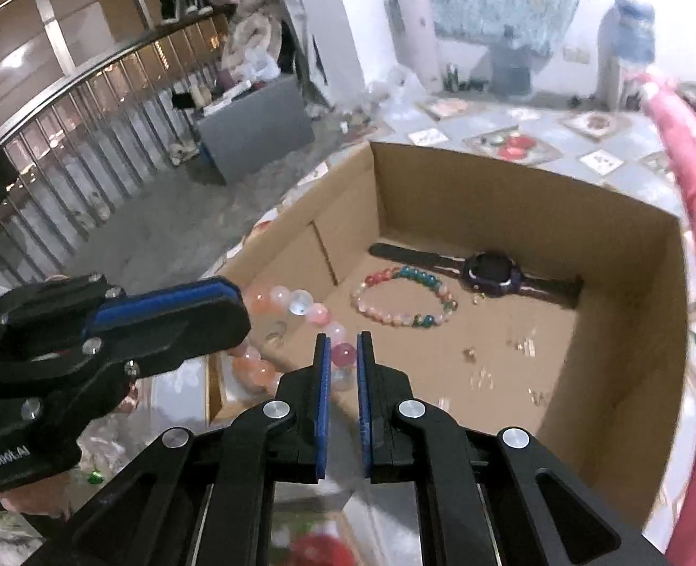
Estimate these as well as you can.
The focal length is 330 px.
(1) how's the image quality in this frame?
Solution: Soft and grainy, a bit hazy
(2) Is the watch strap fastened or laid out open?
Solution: The strap is unfastened and laid out open.
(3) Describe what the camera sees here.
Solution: A cardboard box sits on a patterned surface with a dark watch, a beaded bracelet and some tiny shiny pieces inside. Black gripper jaws are in the foreground, with another bracelet of pink and orange beads by them and a second black gripper at the left. Behind are a metal railing, a grey box-like object and some large water bottles.
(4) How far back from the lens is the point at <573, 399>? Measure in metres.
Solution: 0.21 meters
